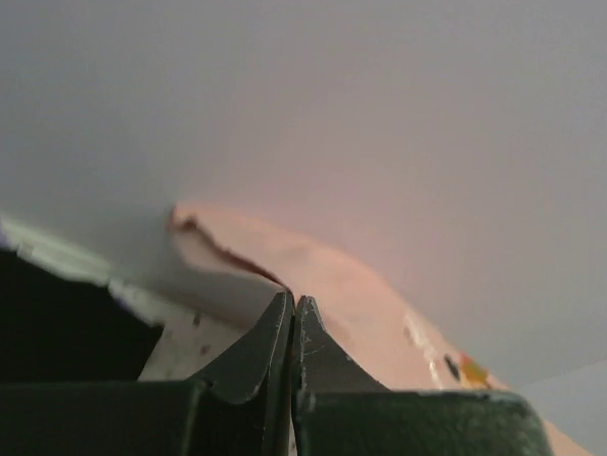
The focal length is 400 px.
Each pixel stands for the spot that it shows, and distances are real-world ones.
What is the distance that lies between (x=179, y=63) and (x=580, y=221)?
51.0cm

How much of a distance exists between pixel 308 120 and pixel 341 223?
6.05 inches

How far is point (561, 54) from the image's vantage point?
0.351 metres

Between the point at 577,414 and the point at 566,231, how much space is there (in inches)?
21.61

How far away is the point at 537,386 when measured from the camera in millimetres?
898

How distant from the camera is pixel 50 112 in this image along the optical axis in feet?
1.348

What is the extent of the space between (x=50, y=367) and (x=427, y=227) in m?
0.471

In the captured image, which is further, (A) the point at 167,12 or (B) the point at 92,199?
(B) the point at 92,199

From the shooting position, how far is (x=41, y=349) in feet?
1.453

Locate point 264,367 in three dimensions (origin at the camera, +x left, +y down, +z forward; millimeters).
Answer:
(8, 28, 81)

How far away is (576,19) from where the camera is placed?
1.088 ft

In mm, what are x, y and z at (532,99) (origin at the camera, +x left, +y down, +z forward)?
(-224, -125, 381)

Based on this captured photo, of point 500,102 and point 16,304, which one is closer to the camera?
point 500,102

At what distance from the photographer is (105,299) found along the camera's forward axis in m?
0.547

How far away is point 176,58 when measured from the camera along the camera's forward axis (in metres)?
0.369

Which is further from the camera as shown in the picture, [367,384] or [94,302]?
[94,302]

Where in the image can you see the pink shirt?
(341, 294)

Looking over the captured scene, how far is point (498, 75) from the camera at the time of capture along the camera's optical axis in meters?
0.366
